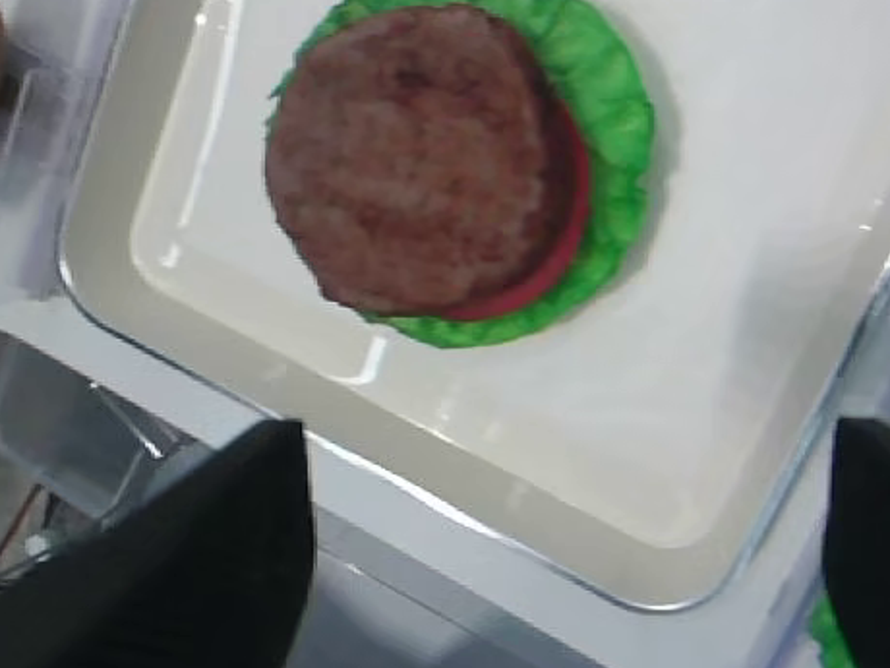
What's the grasp width for the patty at pixel <420, 171>?
a) 1.7 inches
b) 3.5 inches
c) 0.8 inches
b
I'd like the distance from the camera to the patty at pixel <420, 171>.
a) 84.9 inches
b) 42.4 inches
c) 10.6 inches
d) 21.2 inches
c
